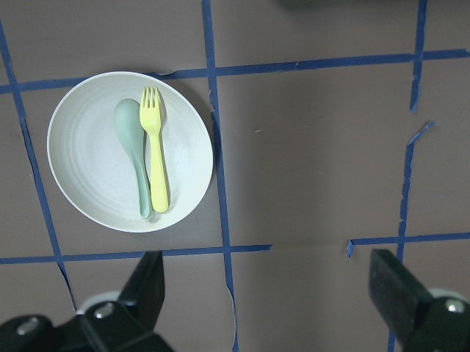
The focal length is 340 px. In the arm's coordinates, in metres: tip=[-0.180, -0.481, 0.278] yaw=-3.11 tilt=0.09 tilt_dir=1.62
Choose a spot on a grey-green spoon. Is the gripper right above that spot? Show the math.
Grey-green spoon: pixel (129, 130)
Spot straight below the gripper: (254, 140)
Error right in the picture ≈ -0.149 m
Error up in the picture ≈ 0.019 m
Picture right, in the arm's axes = (cos(yaw), sin(yaw)) = (cos(-3.11), sin(-3.11)) = (-1.000, -0.032)
Picture up, in the arm's axes = (-sin(yaw), cos(yaw)) = (0.032, -1.000)
Move = error right × picture right + error up × picture up = -0.149 × (-1.000, -0.032) + 0.019 × (0.032, -1.000) = (0.150, -0.014) m
Goal = tip + move = (-0.180, -0.481) + (0.150, -0.014) = (-0.030, -0.495) m
Length of the move = √(0.150² + (-0.014)²) = 0.151 m
Lined up (within 0.02 m)? 0.151 ≥ 0.02, so no
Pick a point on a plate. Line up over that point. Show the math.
Plate: pixel (92, 169)
Spot straight below the gripper: (254, 140)
Error right in the picture ≈ -0.207 m
Error up in the picture ≈ -0.032 m
Picture right, in the arm's axes = (cos(yaw), sin(yaw)) = (cos(-3.11), sin(-3.11)) = (-1.000, -0.032)
Picture up, in the arm's axes = (-sin(yaw), cos(yaw)) = (0.032, -1.000)
Move = error right × picture right + error up × picture up = -0.207 × (-1.000, -0.032) + (-0.032) × (0.032, -1.000) = (0.206, 0.039) m
Goal = tip + move = (-0.180, -0.481) + (0.206, 0.039) = (0.026, -0.442) m
Length of the move = √(0.206² + 0.039²) = 0.210 m
Lined up before the move (within 0.02 m)? 0.210 ≥ 0.02, so no
